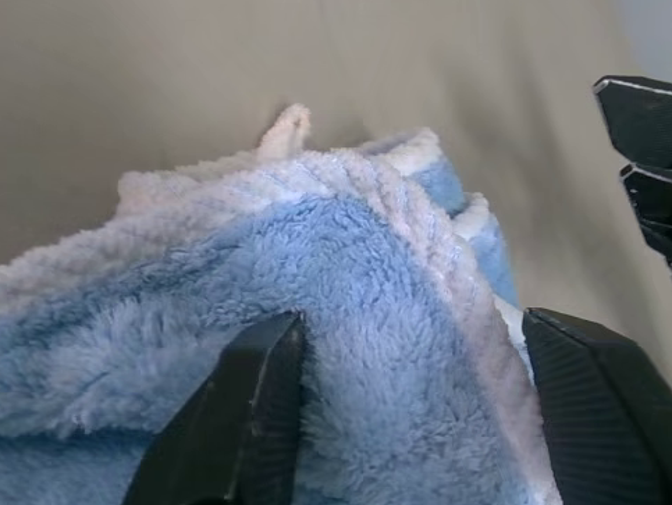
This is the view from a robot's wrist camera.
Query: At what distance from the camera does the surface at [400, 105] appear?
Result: 23.0 cm.
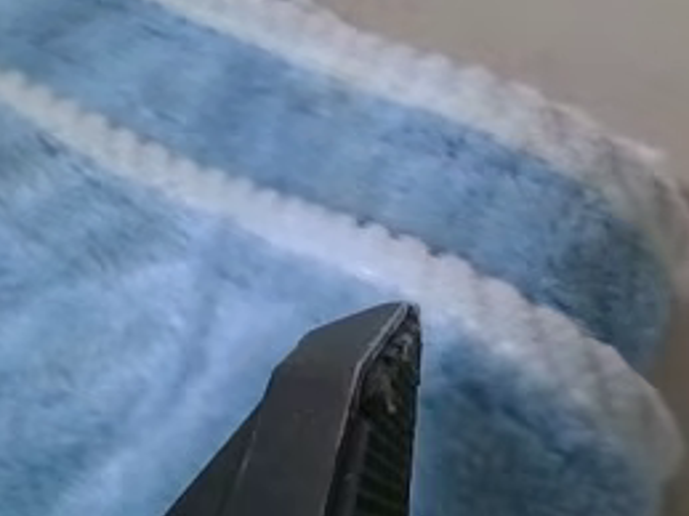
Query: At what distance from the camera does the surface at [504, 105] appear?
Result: 11.7 cm.
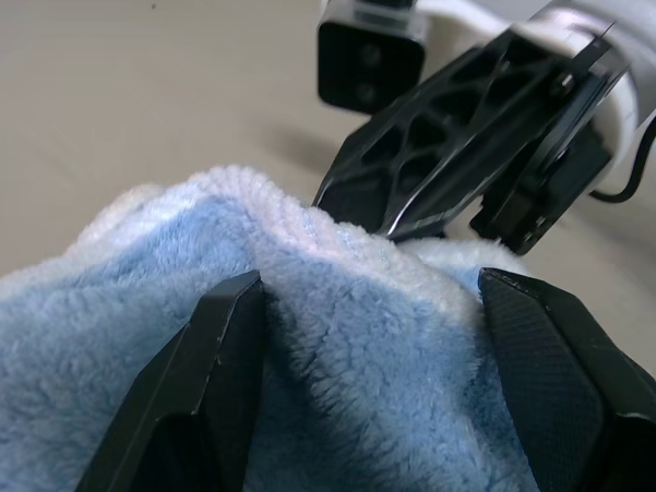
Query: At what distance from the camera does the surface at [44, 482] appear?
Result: 6.8 cm.
